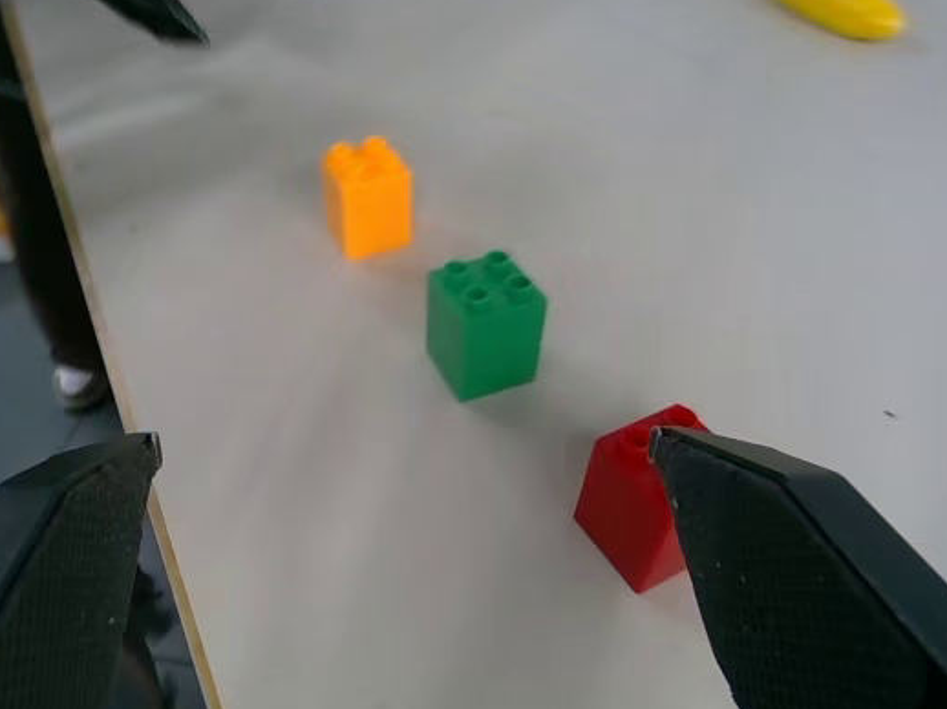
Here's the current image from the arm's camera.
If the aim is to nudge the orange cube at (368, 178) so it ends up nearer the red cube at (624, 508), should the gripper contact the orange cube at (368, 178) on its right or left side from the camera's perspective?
left
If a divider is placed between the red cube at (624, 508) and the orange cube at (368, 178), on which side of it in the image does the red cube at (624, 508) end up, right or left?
right
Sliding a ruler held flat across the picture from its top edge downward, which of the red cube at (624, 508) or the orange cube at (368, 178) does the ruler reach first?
the orange cube
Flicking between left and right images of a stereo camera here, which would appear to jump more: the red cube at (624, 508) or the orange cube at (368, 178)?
the red cube
